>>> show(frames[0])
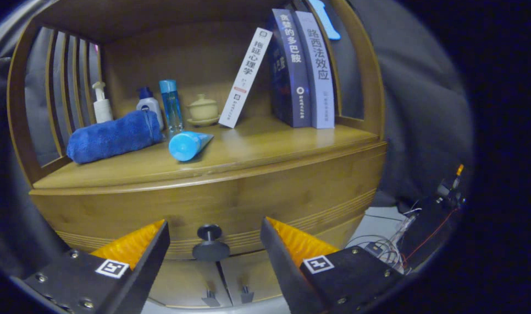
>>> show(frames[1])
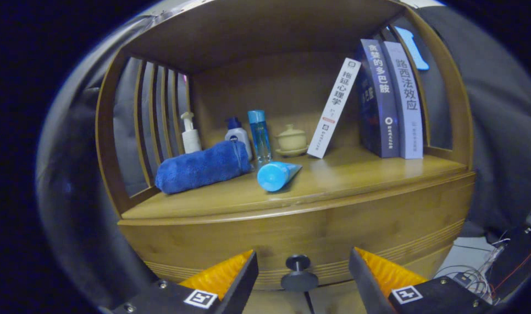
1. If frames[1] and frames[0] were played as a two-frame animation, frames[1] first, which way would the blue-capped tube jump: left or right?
Left.
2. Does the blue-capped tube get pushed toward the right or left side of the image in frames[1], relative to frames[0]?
Right.
